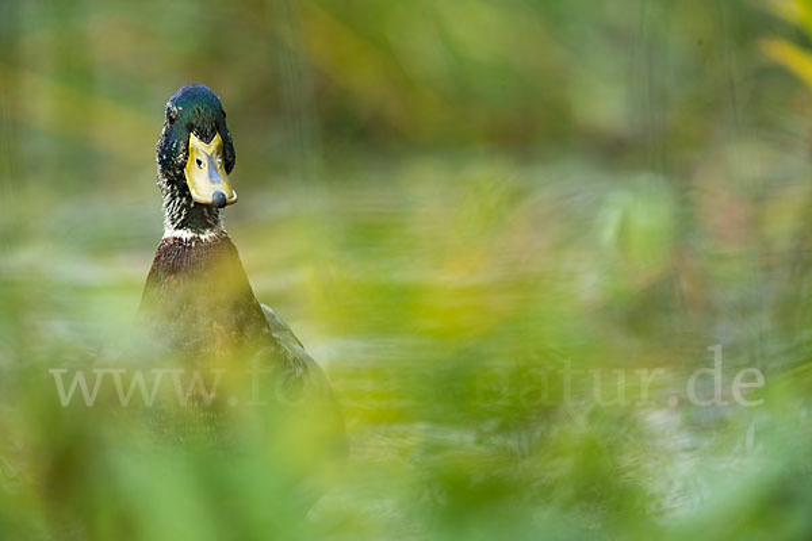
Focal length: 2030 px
The z-distance from the camera to the duck at (213, 265) is 4.4 feet.
The spot at pixel (661, 294) is at a depth of 4.6 feet.
Taking depth into account, the duck at (213, 265) and the spot at pixel (593, 445) are 1.9 feet apart.
Along the camera's viewing axis, the spot at pixel (157, 292) is 4.1 feet out.
Between the spot at pixel (593, 445) and the spot at pixel (697, 271), the lens is nearest to the spot at pixel (593, 445).
The spot at pixel (661, 294) and the spot at pixel (697, 271) sit about 0.9 feet from each other.
